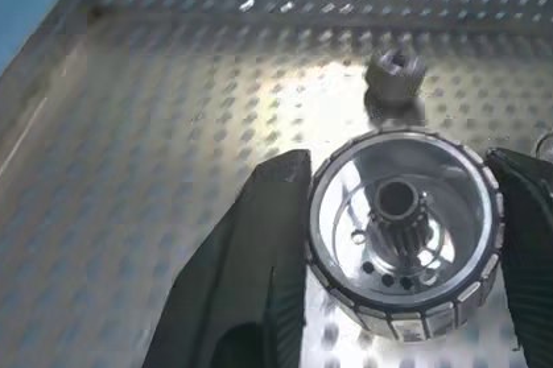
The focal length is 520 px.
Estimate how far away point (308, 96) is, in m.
0.309
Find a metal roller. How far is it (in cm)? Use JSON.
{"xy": [403, 226], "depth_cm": 9.0}
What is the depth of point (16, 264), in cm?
20.9
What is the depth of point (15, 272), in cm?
20.6
